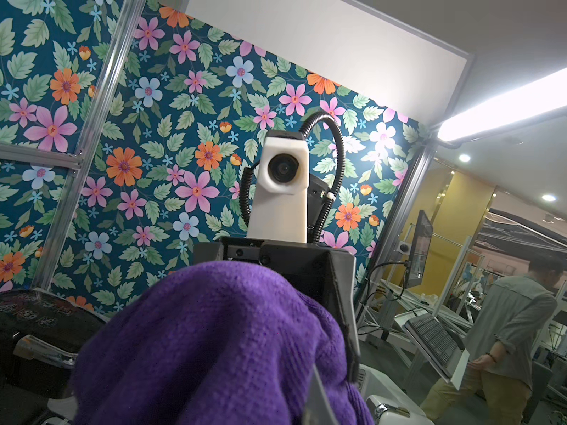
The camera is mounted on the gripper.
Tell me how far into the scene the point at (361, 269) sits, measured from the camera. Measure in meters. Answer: It's 0.838 m away.
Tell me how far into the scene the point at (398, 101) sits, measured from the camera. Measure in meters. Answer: It's 0.809 m away.
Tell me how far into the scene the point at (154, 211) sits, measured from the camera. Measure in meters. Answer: It's 0.798 m away.
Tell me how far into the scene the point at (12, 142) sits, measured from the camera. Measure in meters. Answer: It's 0.569 m away.
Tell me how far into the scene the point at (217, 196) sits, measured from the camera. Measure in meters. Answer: It's 0.803 m away.
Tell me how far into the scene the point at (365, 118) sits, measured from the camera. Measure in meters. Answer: It's 0.806 m away.
